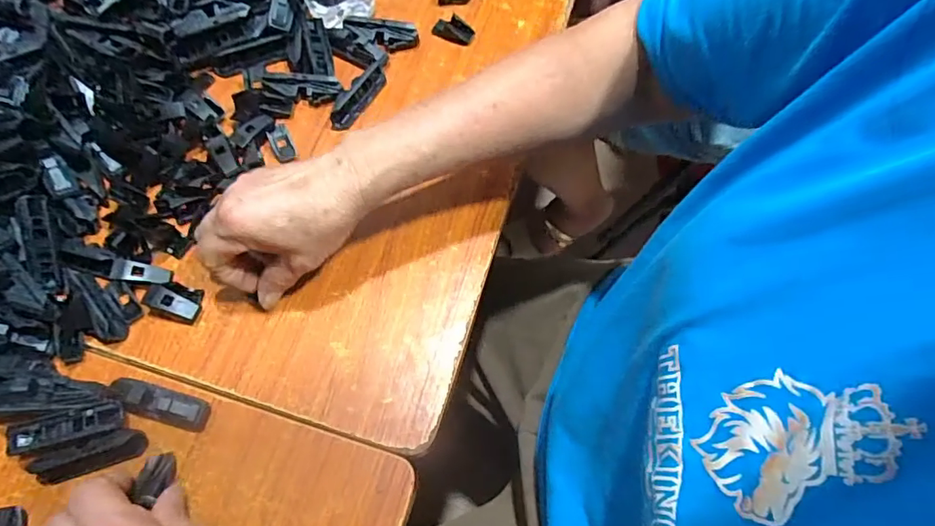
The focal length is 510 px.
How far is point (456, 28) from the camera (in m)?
0.485
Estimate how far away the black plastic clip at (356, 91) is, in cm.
46.3
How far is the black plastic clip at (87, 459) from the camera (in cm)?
35.0
